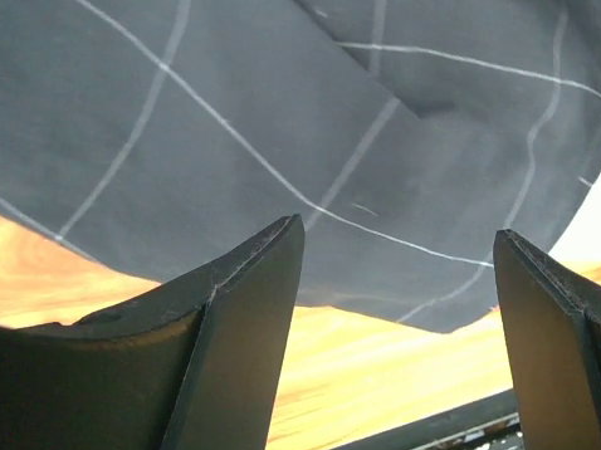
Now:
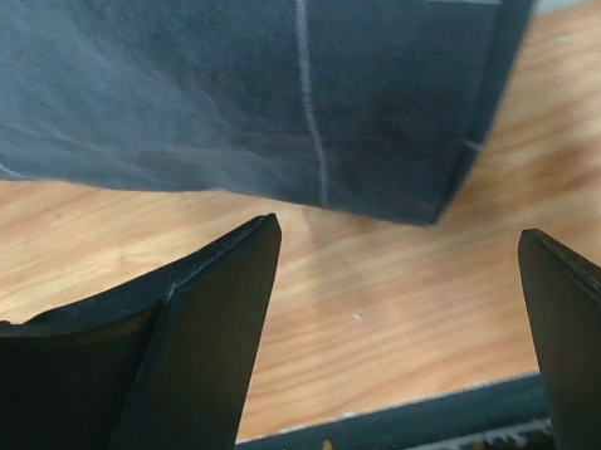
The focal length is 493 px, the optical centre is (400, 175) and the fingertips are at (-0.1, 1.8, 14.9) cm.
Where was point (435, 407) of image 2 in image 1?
[394, 434]
